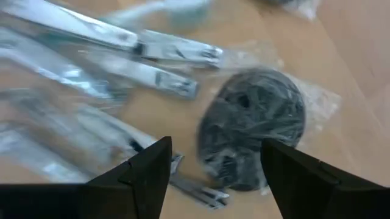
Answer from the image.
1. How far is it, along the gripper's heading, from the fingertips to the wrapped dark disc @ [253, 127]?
0.032 meters
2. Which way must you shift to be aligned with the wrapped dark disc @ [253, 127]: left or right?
Right
